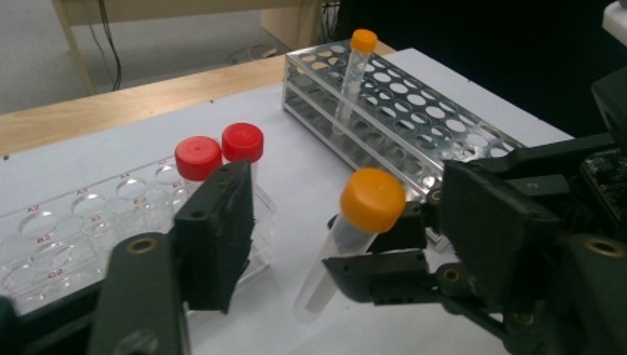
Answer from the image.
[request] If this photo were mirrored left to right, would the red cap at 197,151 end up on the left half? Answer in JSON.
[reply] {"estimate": "no"}
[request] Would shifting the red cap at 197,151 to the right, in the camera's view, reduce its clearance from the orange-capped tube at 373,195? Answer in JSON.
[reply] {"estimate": "yes"}
